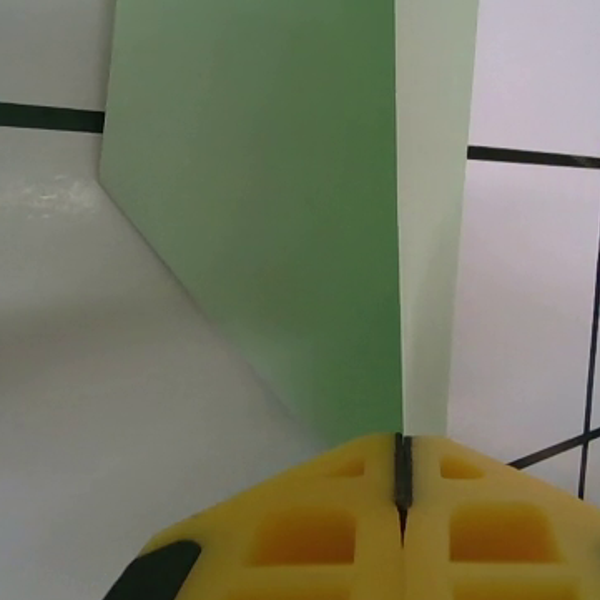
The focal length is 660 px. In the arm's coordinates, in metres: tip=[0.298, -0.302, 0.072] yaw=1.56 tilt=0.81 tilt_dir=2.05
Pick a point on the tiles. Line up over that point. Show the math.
Tiles: pixel (17, 378)
Spot straight below the gripper: (204, 367)
Gap right in the picture ~ -0.035 m
Gap up in the picture ~ 0.006 m
Picture right, in the arm's axes = (cos(yaw), sin(yaw)) = (cos(1.56), sin(1.56)) = (0.011, 1.000)
Picture up, in the arm's axes = (-sin(yaw), cos(yaw)) = (-1.000, 0.011)
Move = gap right * picture right + gap up * picture up = -0.035 * (0.011, 1.000) + 0.006 * (-1.000, 0.011) = (-0.006, -0.035) m
Goal = tip + move = (0.298, -0.302) + (-0.006, -0.035) = (0.292, -0.337) m
Length of the move = sqrt((-0.006)**2 + (-0.035)**2) = 0.036 m
Lined up already (within 0.02 m)? 0.036 >= 0.02, so no
